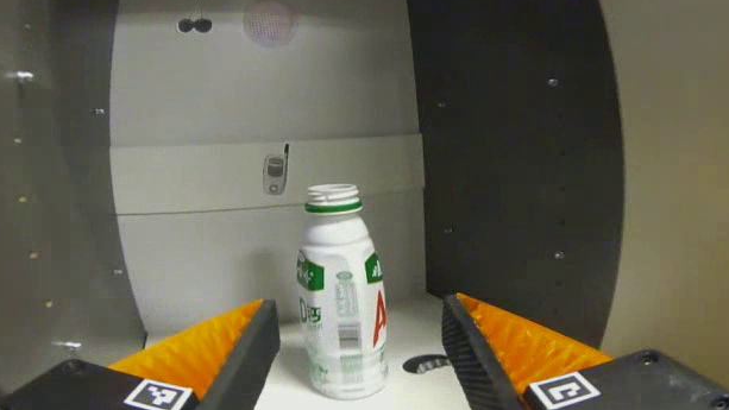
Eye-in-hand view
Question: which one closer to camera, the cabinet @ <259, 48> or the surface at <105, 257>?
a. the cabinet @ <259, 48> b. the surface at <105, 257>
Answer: b

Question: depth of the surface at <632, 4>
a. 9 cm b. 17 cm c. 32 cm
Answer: b

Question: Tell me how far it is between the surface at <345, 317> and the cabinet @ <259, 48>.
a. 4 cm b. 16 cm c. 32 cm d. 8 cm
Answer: c

